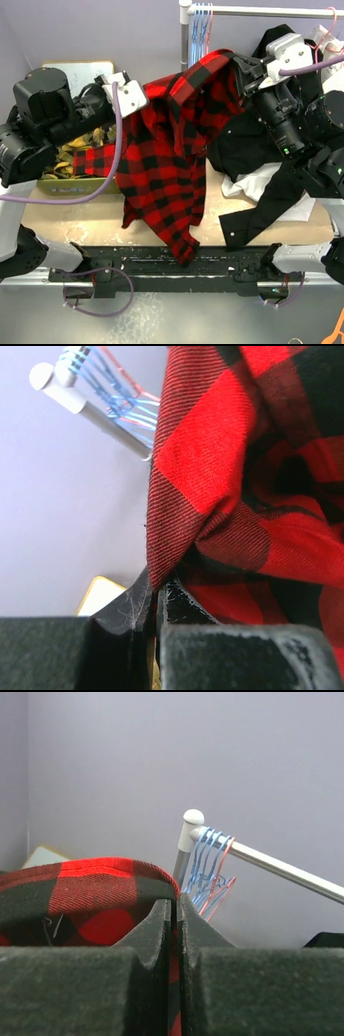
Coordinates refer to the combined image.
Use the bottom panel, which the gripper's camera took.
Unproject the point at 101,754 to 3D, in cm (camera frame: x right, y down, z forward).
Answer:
(-18.3, -28.3, 73.3)

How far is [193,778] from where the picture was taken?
658 millimetres

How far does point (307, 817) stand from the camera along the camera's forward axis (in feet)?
1.920

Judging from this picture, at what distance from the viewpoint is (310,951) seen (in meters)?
0.034

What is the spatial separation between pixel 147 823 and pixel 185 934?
690mm

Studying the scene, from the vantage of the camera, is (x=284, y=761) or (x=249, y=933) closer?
(x=284, y=761)

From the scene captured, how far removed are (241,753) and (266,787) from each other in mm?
88

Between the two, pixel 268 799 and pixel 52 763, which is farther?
pixel 52 763

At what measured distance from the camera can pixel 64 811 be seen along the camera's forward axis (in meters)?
0.865

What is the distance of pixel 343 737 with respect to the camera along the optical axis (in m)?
0.501

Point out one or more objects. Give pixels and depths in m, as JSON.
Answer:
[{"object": "shirt", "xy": [71, 882], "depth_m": 0.142}]

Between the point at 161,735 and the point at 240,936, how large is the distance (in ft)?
1.830

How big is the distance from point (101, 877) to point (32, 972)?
0.112 meters

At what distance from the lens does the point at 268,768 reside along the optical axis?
22.72 inches

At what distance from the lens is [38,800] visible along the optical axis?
0.888 metres

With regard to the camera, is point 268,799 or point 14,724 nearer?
point 268,799

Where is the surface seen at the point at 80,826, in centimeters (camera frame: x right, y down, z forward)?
(-27.8, -11.4, 86.1)

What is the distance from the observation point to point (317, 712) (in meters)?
0.501
